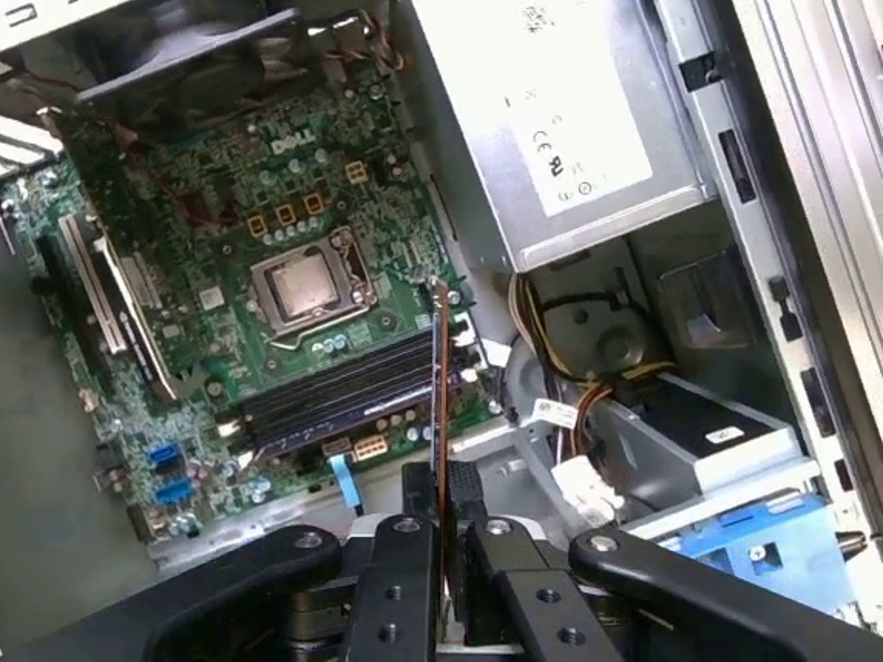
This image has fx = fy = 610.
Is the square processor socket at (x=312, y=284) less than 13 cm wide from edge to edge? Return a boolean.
True
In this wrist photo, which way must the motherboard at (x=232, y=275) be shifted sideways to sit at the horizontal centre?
Right
